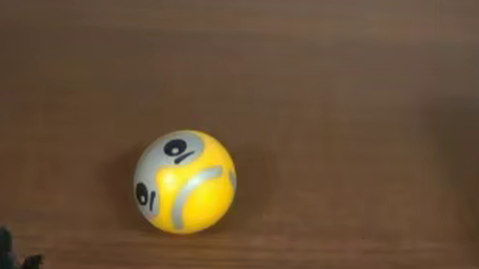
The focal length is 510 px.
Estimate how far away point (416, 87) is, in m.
0.429
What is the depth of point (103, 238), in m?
0.293
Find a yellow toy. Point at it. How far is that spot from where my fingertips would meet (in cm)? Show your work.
Where the fingertips would meet: at (260, 251), depth ≈ 9.5 cm
Yellow toy: at (185, 171), depth ≈ 26.8 cm
Ahead = object depth - fingertip depth = 26.8 - 9.5 = 17.3 cm
Right of the fingertips ≈ -4.1 cm
Down from the fingertips ≈ 1.9 cm
Distance = √(ahead² + right² + down²) = √(17.3² + (-4.1)² + 1.9²) = 17.9 cm
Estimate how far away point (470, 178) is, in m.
0.343
